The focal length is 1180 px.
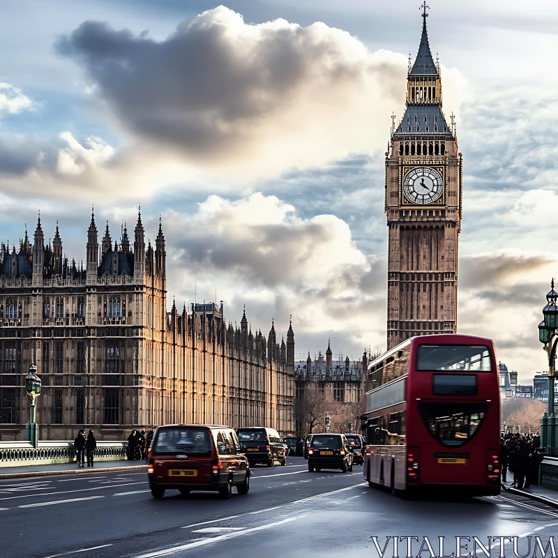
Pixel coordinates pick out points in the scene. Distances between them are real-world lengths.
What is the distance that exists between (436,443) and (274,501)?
371cm

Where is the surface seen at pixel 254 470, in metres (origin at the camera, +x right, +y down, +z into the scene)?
(-0.96, 7.65, 47.25)

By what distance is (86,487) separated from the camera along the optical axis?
30.6m

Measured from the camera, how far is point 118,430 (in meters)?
77.8

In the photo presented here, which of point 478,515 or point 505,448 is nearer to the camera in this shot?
point 478,515

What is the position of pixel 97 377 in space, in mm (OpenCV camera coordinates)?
(-12145, 6597, 79062)

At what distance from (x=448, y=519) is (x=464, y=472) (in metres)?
5.35

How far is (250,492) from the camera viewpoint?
93.8ft

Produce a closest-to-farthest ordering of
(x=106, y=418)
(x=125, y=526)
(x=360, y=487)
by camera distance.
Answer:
(x=125, y=526)
(x=360, y=487)
(x=106, y=418)

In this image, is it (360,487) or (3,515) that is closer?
(3,515)

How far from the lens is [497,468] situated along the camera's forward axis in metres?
25.2

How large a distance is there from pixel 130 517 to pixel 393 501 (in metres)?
7.72

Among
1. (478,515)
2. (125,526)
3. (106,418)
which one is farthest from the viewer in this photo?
(106,418)

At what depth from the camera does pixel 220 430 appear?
25.6m

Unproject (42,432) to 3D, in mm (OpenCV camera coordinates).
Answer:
(-15965, 10369, 79750)

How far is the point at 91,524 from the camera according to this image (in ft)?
59.6

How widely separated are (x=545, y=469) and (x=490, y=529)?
1806cm

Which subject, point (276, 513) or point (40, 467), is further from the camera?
point (40, 467)

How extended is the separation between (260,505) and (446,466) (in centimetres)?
446

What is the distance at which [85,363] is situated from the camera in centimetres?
7956

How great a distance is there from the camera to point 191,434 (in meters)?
24.8

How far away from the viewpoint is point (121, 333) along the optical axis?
260ft

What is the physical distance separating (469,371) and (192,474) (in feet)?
20.6
